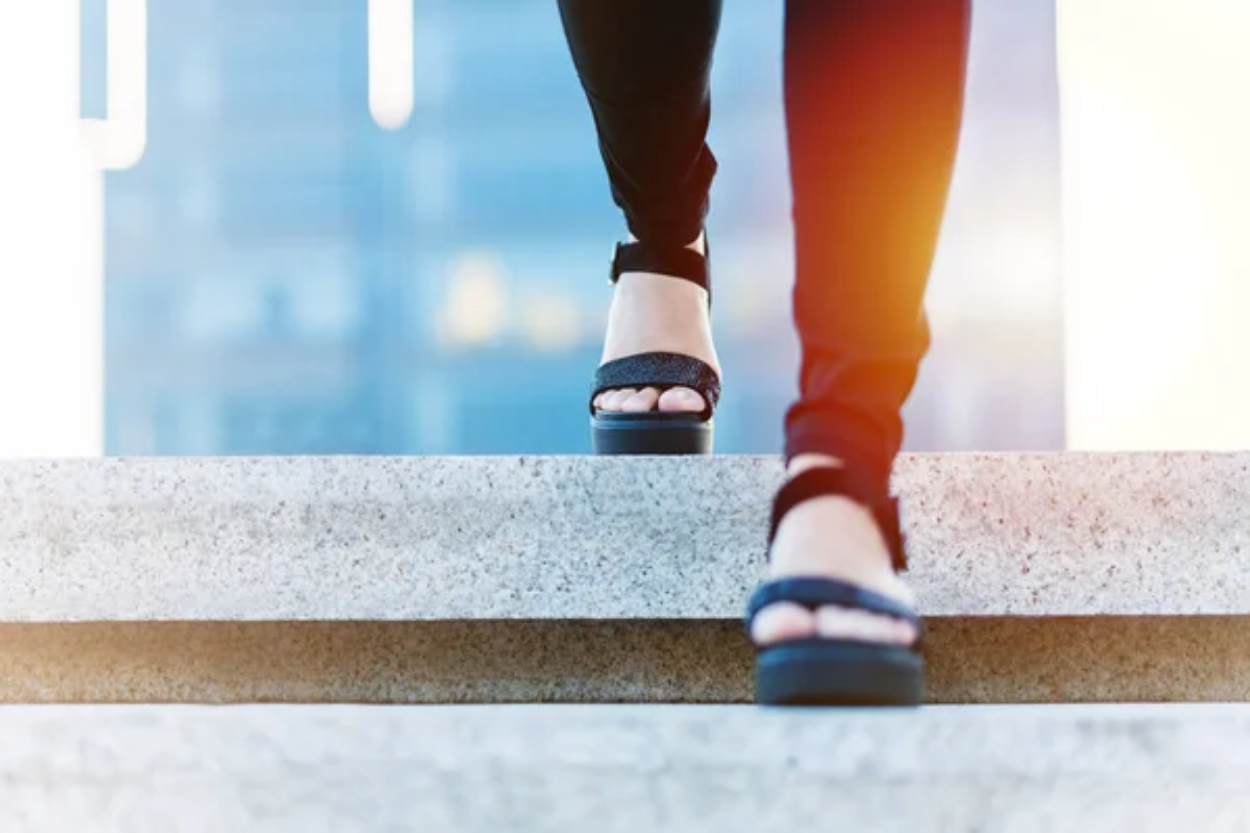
Query: From this photo, how wide is the black platform sandal at (x=836, y=657)? (Unit: mm) A rough figure will do. Number only.
Result: 95
